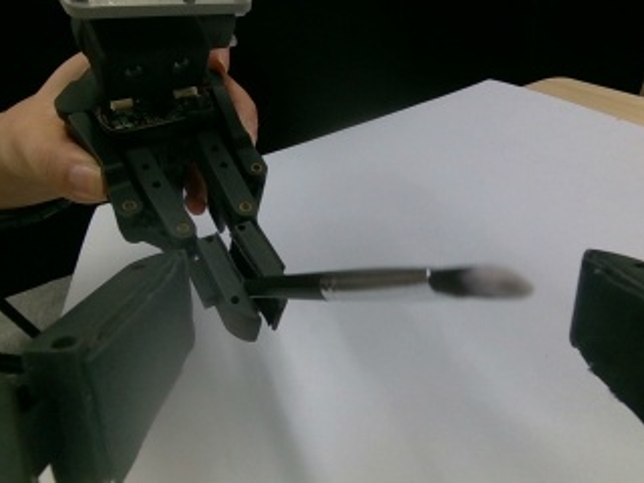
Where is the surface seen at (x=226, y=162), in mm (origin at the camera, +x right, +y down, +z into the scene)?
(-41, -34, 192)

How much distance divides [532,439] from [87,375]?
184 mm

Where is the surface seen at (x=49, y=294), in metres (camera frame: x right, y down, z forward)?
(-0.977, 0.192, 1.613)

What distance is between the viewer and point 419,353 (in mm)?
232

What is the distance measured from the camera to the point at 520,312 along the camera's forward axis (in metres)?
0.237

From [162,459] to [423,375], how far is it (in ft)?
0.446

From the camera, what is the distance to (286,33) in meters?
0.963

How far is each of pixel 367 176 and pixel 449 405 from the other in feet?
0.817

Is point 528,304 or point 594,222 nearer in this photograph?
point 528,304

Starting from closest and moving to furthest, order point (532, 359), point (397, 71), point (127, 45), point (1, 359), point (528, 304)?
1. point (127, 45)
2. point (532, 359)
3. point (528, 304)
4. point (397, 71)
5. point (1, 359)

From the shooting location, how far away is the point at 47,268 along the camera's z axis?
136.5 cm

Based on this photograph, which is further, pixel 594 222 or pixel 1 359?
pixel 1 359

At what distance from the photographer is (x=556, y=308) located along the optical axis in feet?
0.767

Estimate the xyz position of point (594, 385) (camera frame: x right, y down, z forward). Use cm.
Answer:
(12.5, 6.6, 19.3)

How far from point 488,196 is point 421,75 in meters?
0.831

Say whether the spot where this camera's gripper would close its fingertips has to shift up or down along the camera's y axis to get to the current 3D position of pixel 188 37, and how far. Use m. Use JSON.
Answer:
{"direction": "up", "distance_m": 0.084}

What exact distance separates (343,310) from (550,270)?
0.421 feet

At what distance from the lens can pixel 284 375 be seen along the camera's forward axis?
0.242 meters

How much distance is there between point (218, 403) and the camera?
0.238 meters

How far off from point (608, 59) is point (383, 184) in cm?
108.1

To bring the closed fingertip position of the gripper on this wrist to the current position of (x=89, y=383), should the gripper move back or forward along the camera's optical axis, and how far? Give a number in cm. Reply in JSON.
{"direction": "back", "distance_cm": 5.1}

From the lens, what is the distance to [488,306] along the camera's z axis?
0.809 ft

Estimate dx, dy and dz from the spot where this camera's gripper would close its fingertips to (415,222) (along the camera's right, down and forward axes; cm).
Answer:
(5.7, -2.1, 21.8)

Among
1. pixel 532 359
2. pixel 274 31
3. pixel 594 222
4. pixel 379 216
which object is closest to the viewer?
pixel 532 359

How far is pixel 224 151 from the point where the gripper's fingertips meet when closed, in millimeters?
110

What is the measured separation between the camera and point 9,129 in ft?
0.697

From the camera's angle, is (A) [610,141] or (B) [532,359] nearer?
(B) [532,359]
